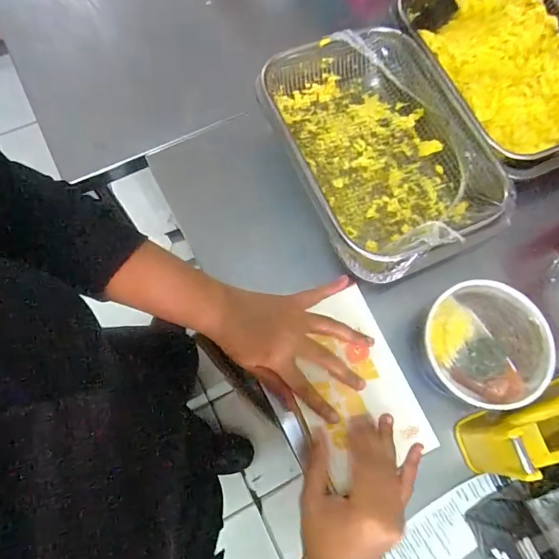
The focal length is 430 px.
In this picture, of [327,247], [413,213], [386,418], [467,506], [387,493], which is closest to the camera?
[387,493]

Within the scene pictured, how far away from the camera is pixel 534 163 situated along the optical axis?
0.516 metres

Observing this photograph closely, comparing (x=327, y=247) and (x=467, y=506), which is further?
(x=327, y=247)

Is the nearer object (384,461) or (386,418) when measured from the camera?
(384,461)

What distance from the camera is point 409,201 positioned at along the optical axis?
536mm

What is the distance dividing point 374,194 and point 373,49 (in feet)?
0.648

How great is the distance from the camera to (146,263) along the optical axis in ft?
1.288

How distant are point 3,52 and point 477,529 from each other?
2.132 m

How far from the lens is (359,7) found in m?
0.745

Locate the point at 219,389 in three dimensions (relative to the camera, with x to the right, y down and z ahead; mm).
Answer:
(-185, 336, 1310)

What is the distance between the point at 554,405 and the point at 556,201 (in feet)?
0.924

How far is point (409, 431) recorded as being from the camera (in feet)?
1.357

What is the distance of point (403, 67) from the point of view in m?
0.550

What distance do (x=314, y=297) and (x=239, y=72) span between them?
1.974 feet

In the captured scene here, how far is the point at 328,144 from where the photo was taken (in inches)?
21.97

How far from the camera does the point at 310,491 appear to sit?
1.181ft

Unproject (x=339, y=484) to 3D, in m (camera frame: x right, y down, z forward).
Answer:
(0.055, 0.187, 0.393)

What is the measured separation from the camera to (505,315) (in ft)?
1.443

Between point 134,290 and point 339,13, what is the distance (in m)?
0.642

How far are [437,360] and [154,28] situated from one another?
801 millimetres

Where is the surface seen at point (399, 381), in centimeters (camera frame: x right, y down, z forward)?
(12.3, 10.4, 43.6)

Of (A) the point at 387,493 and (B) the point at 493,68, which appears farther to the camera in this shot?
(B) the point at 493,68

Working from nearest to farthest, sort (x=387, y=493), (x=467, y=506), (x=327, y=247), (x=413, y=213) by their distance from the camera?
(x=387, y=493) → (x=467, y=506) → (x=413, y=213) → (x=327, y=247)
